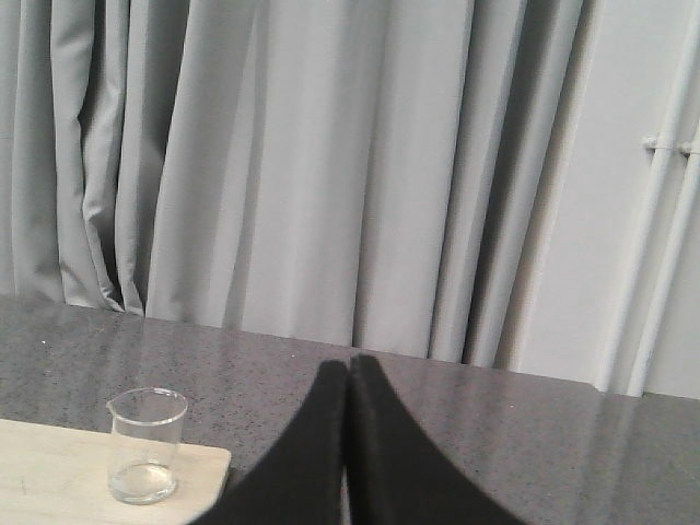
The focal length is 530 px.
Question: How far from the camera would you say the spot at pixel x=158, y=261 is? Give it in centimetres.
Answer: roughly 73.3 cm

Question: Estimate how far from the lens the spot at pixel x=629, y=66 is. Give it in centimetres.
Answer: roughly 70.1 cm

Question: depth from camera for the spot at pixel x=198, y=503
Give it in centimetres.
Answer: roughly 36.5 cm

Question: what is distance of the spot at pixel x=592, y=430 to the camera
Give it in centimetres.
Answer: roughly 62.8 cm

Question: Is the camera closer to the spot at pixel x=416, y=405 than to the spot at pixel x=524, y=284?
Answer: yes

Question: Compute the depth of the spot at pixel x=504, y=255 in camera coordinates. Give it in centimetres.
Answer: roughly 75.3 cm

